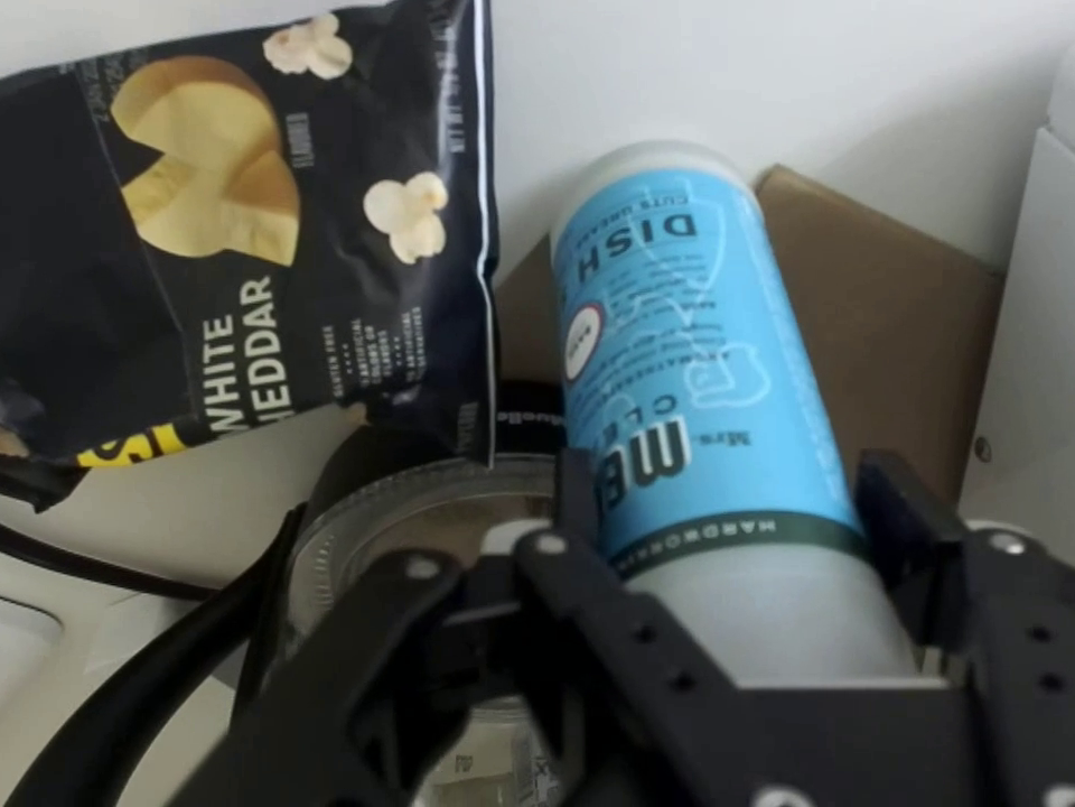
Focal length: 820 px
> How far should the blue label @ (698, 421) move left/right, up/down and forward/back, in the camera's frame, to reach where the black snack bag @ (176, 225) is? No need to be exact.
Left by 0.12 meters; up by 0.04 meters; forward by 0.03 meters
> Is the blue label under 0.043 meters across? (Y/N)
N
